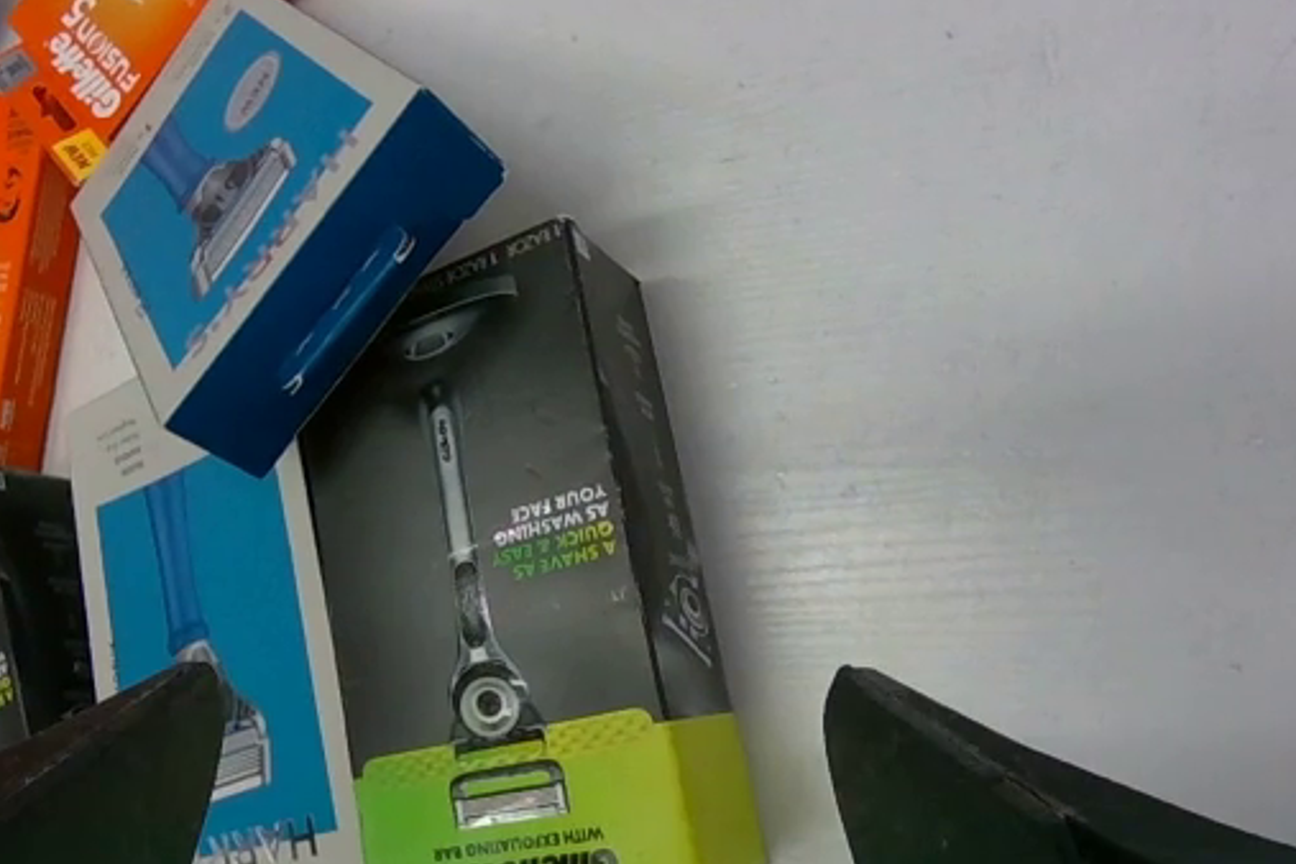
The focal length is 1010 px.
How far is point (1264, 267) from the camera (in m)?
0.239
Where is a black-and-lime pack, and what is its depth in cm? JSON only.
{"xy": [548, 752], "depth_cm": 25.5}
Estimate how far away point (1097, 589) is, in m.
0.248
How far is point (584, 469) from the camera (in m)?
0.258
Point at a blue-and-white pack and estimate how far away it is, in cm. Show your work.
Pixel: (282, 182)
Edges: (148, 395), (374, 63)
Apparent size = sqrt((374 - 148)^2 + (395 - 63)^2) = 402 px
Physical size ≈ 10.8 cm
Distance = focal length * physical size / apparent size = 1010 * 10.8 / 402 = 27.1 cm
